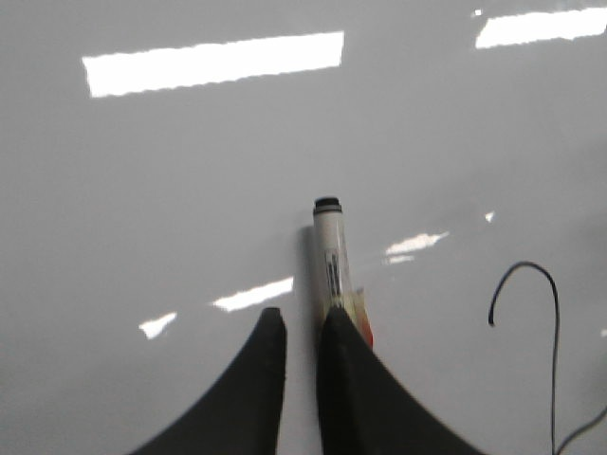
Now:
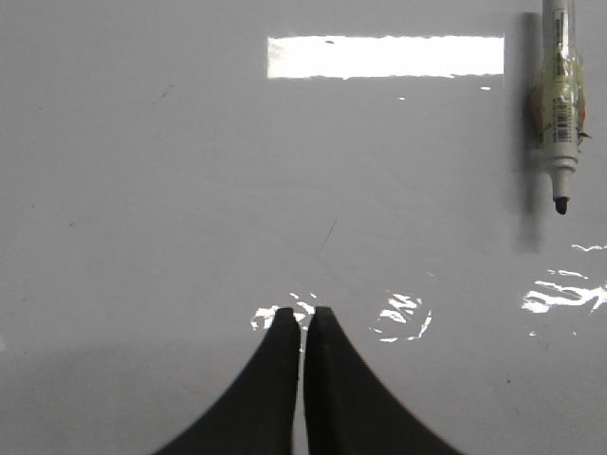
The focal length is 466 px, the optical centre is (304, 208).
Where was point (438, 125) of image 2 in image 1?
hidden
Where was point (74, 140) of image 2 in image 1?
out of view
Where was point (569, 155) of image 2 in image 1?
hidden
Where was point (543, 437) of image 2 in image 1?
out of view
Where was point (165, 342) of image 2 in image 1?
out of view
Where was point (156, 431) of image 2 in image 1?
out of view
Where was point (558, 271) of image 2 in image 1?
out of view
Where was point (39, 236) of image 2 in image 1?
out of view
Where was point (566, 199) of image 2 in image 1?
out of view
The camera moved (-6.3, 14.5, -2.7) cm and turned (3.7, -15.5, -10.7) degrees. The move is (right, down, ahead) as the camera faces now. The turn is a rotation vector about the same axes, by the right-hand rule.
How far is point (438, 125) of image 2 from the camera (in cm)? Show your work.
Same point in image 1: hidden, so can't triangulate
Estimated depth ~ 24.1 cm
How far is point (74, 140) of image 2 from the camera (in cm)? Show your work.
Same point in image 1: out of view, so can't triangulate
Estimated depth ~ 21.5 cm
